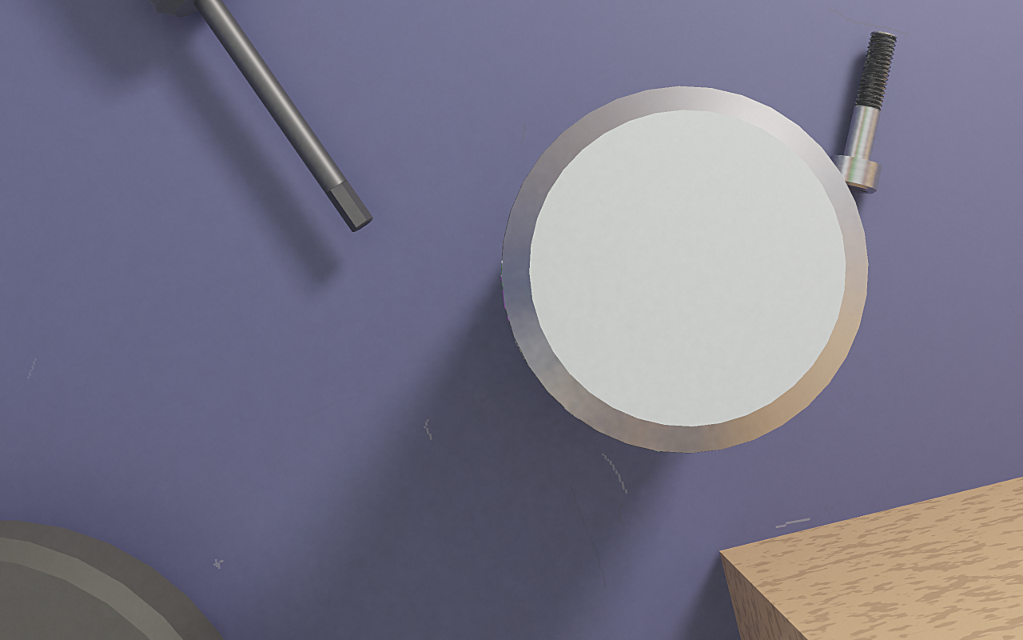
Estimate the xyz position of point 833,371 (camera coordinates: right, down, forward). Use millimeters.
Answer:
(46, 7, 247)

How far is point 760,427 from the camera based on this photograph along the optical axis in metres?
0.246

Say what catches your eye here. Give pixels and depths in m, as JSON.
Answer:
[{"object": "bolt", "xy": [867, 118], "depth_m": 0.370}]

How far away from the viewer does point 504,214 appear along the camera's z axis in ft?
1.241

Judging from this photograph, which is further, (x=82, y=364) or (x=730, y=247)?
(x=82, y=364)

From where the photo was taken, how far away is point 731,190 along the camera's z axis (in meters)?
0.244

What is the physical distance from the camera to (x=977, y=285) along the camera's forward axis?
0.378 m

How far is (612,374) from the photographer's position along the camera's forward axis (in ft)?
0.800

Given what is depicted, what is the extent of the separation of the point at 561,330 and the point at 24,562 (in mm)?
151

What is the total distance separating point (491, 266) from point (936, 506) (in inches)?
4.28

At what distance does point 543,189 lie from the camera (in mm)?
245

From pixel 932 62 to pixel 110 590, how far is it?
208mm

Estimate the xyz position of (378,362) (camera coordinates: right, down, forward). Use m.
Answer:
(-0.029, 0.009, 0.378)

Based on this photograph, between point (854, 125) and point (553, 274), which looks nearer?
point (553, 274)

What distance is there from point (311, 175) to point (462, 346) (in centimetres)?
5.0

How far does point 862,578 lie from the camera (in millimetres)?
302

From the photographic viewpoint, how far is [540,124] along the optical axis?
0.379 m
